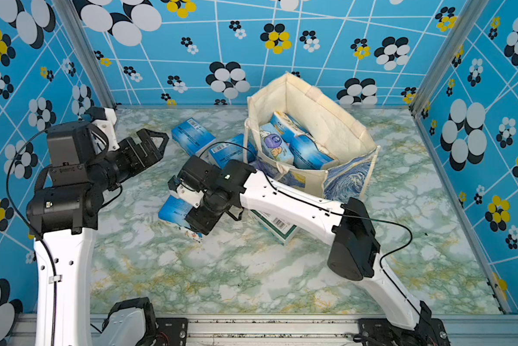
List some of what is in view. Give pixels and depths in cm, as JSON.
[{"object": "aluminium front rail", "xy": [215, 337], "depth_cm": 76.4}]
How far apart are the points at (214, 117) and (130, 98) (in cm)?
34.1
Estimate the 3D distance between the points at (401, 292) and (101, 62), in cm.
109.5
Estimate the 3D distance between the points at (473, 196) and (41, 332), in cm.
109.2
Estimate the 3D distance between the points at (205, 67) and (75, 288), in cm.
85.6
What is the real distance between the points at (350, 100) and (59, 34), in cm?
102.7
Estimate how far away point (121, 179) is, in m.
0.57
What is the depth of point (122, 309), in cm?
65.0
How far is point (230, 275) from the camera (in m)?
0.84
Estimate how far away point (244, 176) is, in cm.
60.0
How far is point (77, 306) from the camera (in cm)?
39.4
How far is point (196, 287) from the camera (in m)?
0.82
